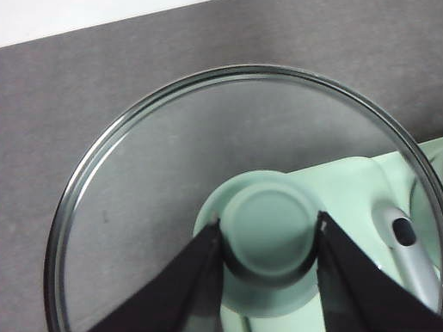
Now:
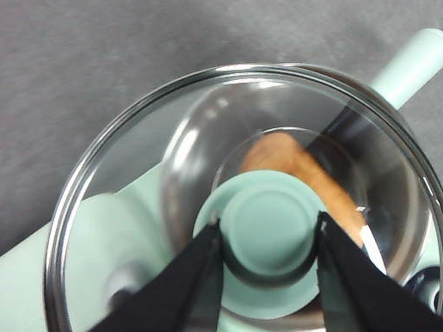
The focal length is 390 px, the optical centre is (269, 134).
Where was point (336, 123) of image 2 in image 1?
out of view
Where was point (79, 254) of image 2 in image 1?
[351, 189]
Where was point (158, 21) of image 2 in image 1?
[394, 49]
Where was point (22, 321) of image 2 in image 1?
hidden
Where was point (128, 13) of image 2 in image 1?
[372, 37]
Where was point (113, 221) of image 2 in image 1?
[374, 177]
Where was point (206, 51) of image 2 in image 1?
[426, 83]
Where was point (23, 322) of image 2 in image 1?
hidden
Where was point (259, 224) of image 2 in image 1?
moved
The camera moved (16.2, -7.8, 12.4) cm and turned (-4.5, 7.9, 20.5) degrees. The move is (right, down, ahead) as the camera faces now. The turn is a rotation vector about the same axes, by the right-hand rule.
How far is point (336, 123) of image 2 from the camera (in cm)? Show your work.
Same point in image 1: out of view, so can't triangulate
Estimated depth ≈ 17.8 cm
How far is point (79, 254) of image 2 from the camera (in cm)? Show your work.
Same point in image 1: (351, 189)
Lens distortion: small
With the camera's turn undone = (351, 189) rotated by (4.5, -7.9, -20.5) degrees = (305, 136)
Parallax in x = 305 - 79 = 226 px
Pixels from centre = 305 - 269 = 36 px
Depth = (focal length × move right - pixels from centre × move ahead) / parallax = (390 × 16.2 - 36 × 12.4) / 226 = (6318 - 446.4) / 226 = 5871.6 / 226 = 26.0 cm
